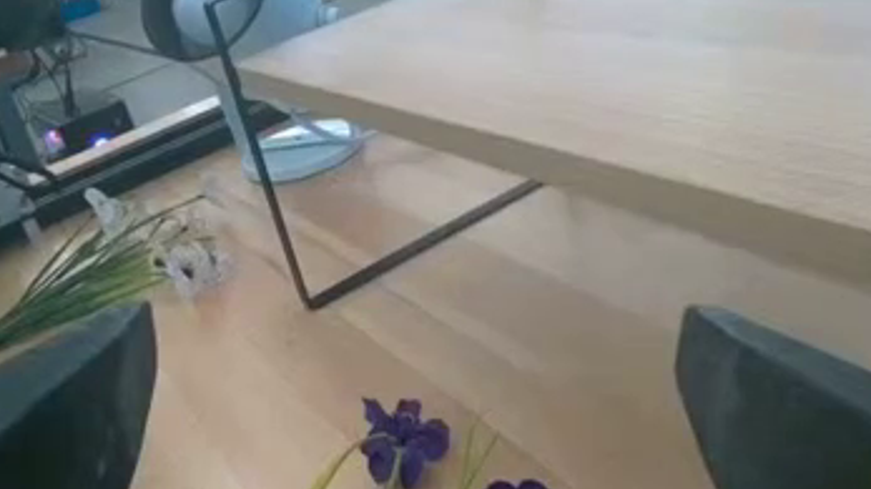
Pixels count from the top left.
Is it necessary for the black frame rail at (317, 302) to move right to become aligned with the motionless gripper? (yes/no) -> yes
Advancing 200 mm: do the gripper fingertips stop short of the black frame rail at (317, 302)? (yes/no) -> yes
